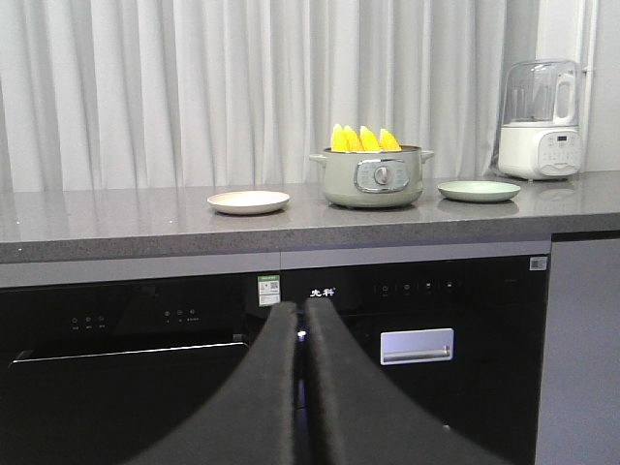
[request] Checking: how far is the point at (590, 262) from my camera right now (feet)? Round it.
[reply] 3ft.
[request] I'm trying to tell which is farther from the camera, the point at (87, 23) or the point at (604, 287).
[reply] The point at (87, 23).
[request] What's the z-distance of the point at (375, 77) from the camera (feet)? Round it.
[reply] 5ft.
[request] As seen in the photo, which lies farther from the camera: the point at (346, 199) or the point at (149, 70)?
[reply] The point at (149, 70).
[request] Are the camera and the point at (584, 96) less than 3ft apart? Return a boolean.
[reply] False
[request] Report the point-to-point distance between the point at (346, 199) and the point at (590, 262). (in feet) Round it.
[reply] 2ft.
